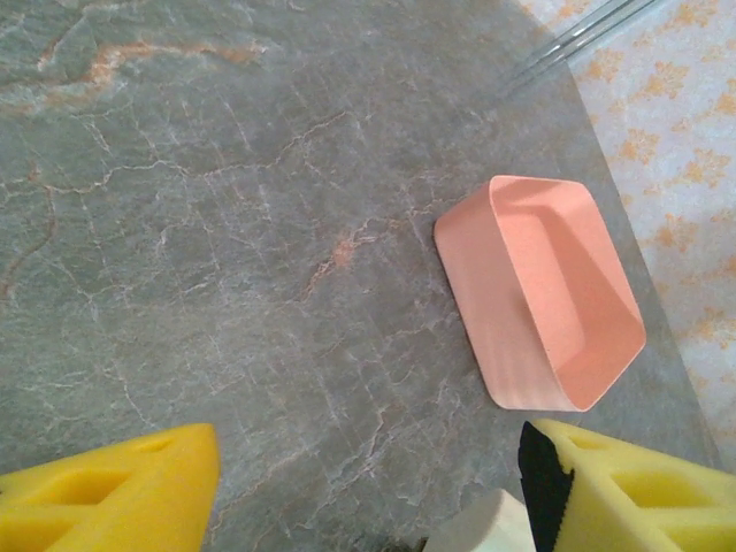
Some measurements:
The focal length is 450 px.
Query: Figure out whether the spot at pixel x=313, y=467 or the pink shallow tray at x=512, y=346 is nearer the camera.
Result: the spot at pixel x=313, y=467
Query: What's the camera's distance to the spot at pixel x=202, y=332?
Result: 0.149 m
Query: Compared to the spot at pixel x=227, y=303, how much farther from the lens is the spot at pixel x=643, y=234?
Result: 0.522 m
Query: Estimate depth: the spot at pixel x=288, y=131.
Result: 0.207 m
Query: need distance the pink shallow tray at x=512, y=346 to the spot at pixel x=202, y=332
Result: 0.155 m
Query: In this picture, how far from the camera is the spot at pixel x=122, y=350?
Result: 0.131 m
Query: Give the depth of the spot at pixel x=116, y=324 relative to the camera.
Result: 0.132 m
